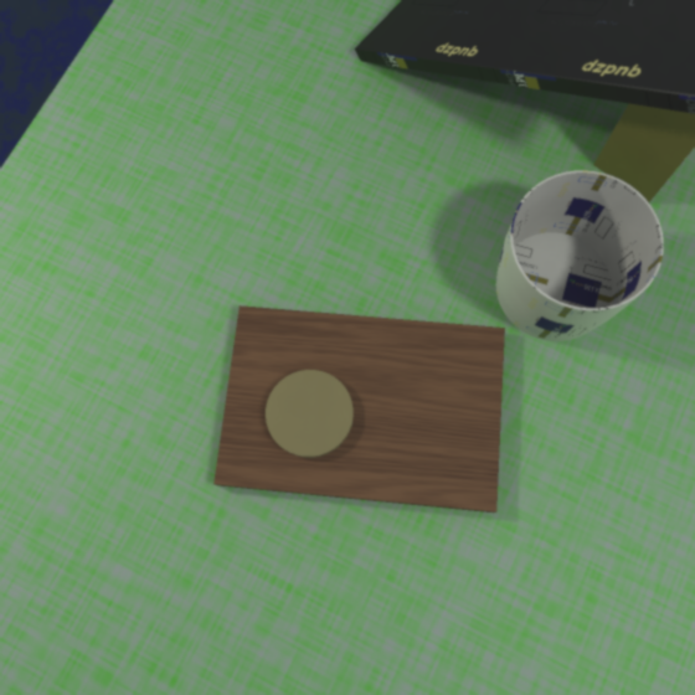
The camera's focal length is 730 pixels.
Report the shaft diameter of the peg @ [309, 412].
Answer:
5 cm
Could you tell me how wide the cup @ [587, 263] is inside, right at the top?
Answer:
7 cm
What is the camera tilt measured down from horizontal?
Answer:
75°
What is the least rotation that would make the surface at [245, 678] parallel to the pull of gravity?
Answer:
90°
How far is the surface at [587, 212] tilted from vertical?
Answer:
4°
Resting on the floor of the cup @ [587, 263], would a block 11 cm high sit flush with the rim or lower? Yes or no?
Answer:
no
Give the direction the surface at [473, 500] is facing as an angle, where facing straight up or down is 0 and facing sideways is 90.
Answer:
0°
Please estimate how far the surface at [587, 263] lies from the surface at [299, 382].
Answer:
19 cm
